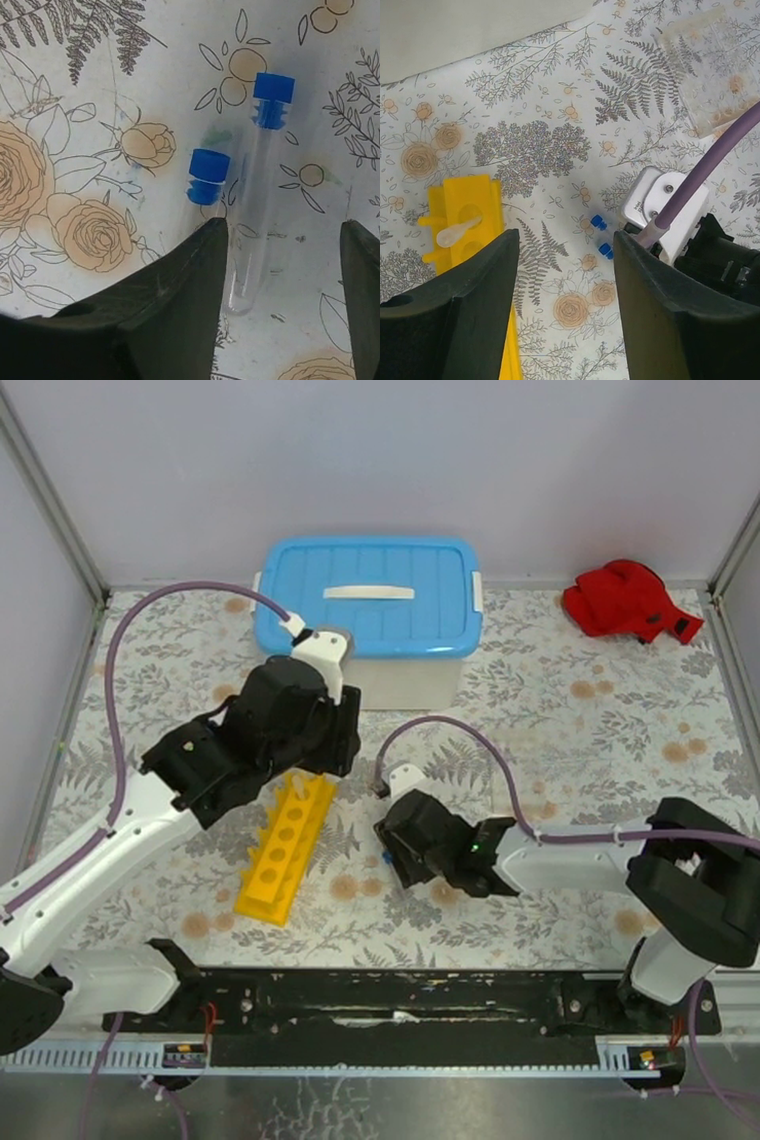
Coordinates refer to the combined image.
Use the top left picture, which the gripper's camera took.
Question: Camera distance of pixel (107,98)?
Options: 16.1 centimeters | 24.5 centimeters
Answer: 16.1 centimeters

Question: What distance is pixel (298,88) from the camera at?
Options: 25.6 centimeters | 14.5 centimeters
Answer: 14.5 centimeters

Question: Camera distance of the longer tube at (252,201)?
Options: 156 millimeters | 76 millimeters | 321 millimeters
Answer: 156 millimeters

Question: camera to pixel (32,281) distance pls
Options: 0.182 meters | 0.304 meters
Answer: 0.182 meters

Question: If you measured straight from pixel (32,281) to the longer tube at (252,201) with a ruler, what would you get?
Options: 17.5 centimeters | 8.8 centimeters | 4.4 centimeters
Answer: 8.8 centimeters

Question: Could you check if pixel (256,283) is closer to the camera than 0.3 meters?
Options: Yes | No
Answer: Yes

